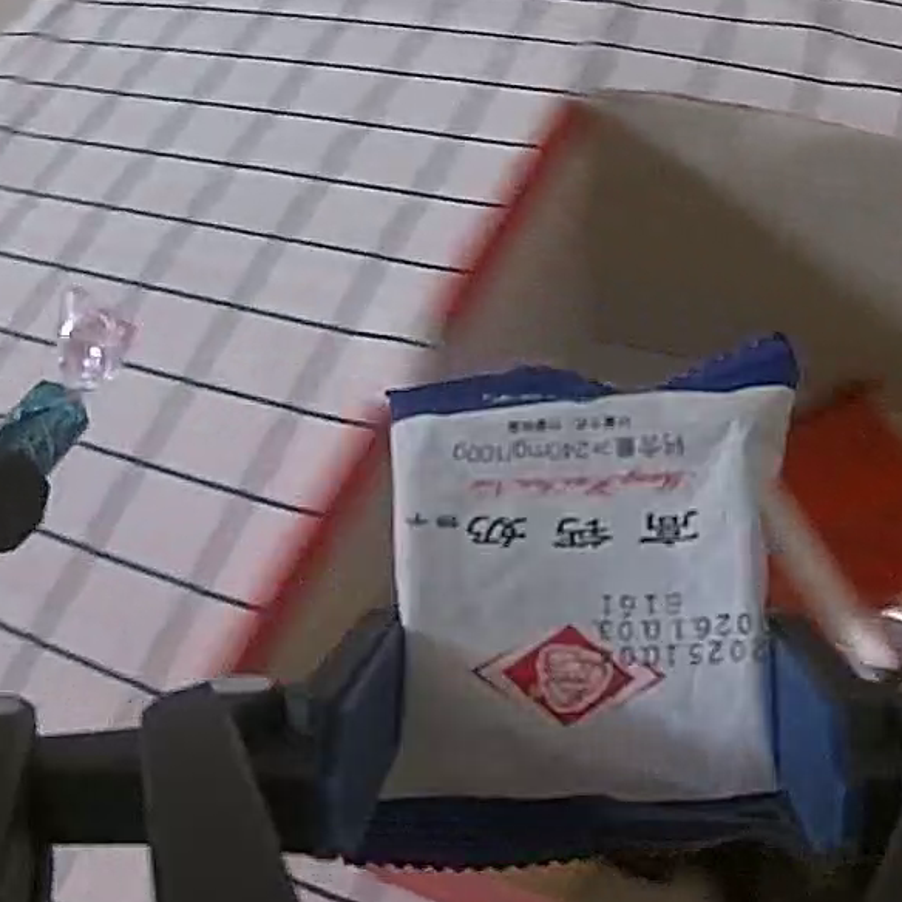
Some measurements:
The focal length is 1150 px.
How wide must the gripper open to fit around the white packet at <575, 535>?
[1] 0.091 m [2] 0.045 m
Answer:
2
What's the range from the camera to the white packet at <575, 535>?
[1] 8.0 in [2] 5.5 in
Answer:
2
